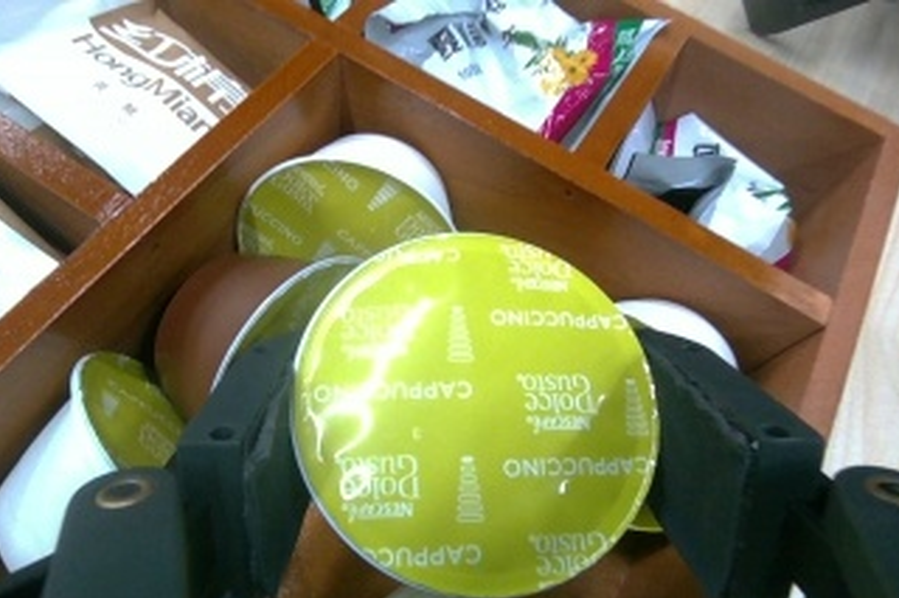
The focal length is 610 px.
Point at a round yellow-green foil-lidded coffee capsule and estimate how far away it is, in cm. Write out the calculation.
Position in the image: (476, 408)
Edges: (474, 234), (474, 596)
Span in the image = 596 − 234 = 362 px
True span ≈ 4.5 cm
Depth = focal length × true span / span in the image = 610 × 4.5 / 362 = 7.6 cm
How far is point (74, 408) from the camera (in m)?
0.095
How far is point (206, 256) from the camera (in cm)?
13.2
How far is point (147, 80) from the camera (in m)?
0.138
